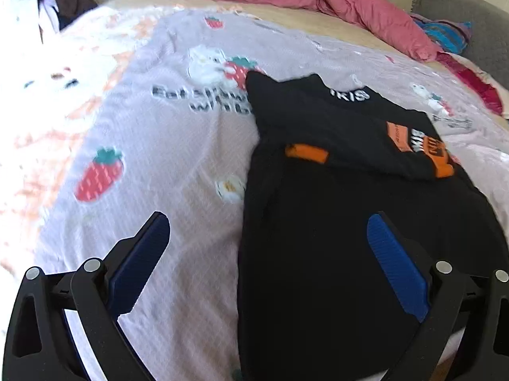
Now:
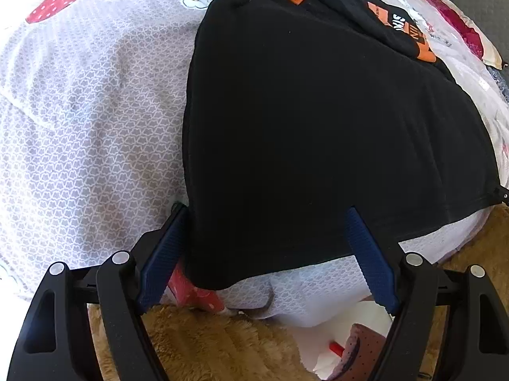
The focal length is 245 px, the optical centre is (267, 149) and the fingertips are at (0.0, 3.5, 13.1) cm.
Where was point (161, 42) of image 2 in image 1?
[210, 256]
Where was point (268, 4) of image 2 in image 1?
[295, 181]
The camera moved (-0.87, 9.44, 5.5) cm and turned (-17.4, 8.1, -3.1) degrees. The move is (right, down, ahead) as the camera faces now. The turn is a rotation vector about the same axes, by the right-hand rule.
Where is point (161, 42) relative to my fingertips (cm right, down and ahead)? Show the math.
Match in image 1: (210, 256)
Lens distortion: too large to triangulate
Depth by eye ≈ 13.6 cm
Right of the camera ≈ -6.8 cm
Down from the camera ≈ -6.8 cm
Offset = (right, down, depth) − fingertips = (-6.8, -6.8, 13.6) − (0.0, 3.5, 13.1) = (-6.8, -10.3, 0.5) cm
If I closed now, would that point be between the fingertips? no
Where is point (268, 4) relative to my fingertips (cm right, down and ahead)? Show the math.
Match in image 1: (295, 181)
Lens distortion: too large to triangulate
Depth by eye ≈ 18.8 cm
Right of the camera ≈ 0.1 cm
Down from the camera ≈ -12.7 cm
Offset = (right, down, depth) − fingertips = (0.1, -12.7, 18.8) − (0.0, 3.5, 13.1) = (0.1, -16.2, 5.7) cm
If I closed now, would that point be between the fingertips? no
